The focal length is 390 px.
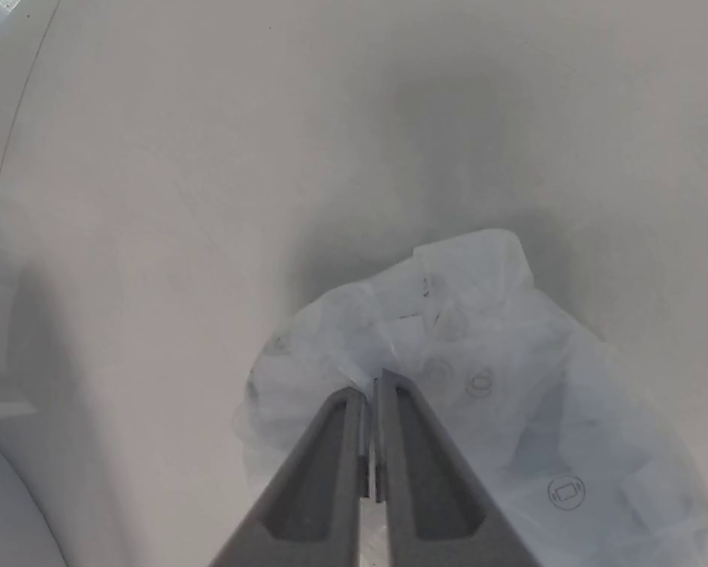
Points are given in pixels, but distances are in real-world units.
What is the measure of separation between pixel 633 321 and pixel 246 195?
0.160 metres

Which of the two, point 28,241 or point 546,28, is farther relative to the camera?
point 28,241

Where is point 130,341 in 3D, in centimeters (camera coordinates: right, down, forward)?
(-10.3, 3.0, 17.1)

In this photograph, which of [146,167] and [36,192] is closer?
[146,167]

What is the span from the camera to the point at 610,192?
12.6 cm

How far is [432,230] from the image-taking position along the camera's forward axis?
0.142 metres

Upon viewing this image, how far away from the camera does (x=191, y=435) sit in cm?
15.8

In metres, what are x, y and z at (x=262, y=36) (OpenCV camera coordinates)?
(-0.050, -0.125, 0.172)

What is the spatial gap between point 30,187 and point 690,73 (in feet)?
1.223

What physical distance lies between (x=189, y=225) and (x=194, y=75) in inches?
3.32

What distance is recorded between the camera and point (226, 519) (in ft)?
0.496

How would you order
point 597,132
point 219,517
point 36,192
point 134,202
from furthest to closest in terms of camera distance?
1. point 36,192
2. point 134,202
3. point 219,517
4. point 597,132

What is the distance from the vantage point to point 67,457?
0.576 feet

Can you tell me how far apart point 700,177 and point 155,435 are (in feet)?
0.824

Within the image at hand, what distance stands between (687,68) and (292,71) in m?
0.186

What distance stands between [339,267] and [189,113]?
11.4 cm

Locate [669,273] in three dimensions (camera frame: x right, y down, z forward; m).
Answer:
(0.115, 0.002, 0.119)

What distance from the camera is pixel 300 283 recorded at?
0.501 feet

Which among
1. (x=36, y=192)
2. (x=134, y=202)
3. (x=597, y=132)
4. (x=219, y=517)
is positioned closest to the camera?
(x=597, y=132)

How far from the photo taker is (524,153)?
136mm

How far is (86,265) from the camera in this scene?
18.3cm

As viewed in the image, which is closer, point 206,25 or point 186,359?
point 186,359

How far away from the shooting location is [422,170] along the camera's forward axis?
0.145 metres
